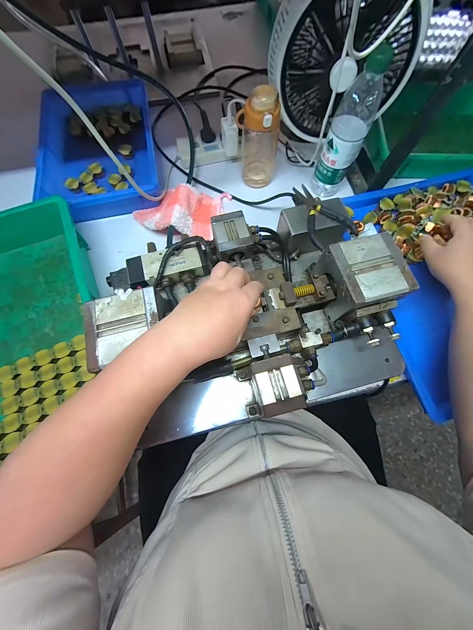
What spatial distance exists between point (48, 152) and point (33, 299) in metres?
0.350

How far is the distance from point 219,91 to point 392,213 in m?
0.568

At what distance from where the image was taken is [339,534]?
0.560 feet

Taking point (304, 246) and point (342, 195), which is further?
point (342, 195)

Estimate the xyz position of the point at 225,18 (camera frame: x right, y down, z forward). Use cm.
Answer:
(-3.5, -94.2, 72.1)

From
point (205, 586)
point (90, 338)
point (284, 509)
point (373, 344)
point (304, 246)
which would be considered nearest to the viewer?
point (205, 586)

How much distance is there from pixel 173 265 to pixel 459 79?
473 mm

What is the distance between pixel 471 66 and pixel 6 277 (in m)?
0.799

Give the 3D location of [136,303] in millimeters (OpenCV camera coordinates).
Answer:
(-129, -14, 292)

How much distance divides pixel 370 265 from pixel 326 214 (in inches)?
4.50

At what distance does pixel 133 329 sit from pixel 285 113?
19.44 inches

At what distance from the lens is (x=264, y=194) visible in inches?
21.52

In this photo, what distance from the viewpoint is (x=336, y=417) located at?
45.6 cm

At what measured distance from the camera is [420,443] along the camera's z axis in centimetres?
95.9

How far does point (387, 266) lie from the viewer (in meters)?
0.307

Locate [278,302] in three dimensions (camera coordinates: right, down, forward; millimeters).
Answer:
(62, -18, 334)

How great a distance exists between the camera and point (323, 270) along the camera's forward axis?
1.151 ft

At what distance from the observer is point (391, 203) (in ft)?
1.550

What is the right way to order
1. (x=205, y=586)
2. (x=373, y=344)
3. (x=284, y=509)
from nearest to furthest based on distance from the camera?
(x=205, y=586), (x=284, y=509), (x=373, y=344)

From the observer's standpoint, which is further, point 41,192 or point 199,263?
point 41,192

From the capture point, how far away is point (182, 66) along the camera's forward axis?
25.96 inches

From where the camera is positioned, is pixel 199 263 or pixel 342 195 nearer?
pixel 199 263

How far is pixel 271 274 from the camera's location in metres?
0.340
